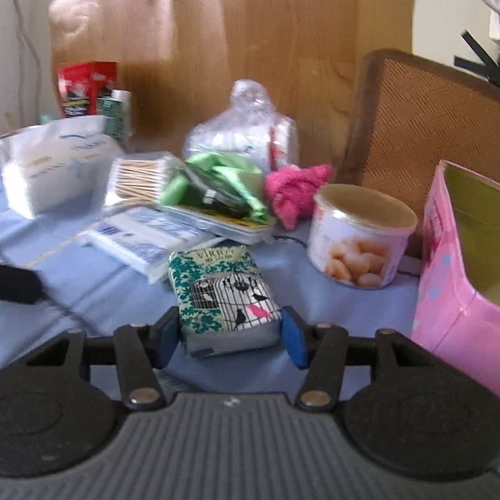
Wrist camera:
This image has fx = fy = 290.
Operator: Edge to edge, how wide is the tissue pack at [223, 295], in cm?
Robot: About 4.9 centimeters across.
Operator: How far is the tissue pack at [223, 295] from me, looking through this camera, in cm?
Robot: The tissue pack at [223, 295] sits about 14.9 centimeters away.
